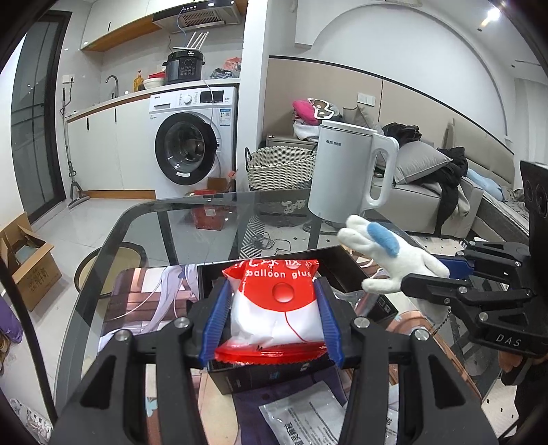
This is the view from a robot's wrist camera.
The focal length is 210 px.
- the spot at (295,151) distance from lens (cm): 136.4
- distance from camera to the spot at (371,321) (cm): 7.7
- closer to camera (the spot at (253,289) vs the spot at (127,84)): spot at (253,289)
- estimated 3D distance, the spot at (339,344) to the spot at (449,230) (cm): 185.7
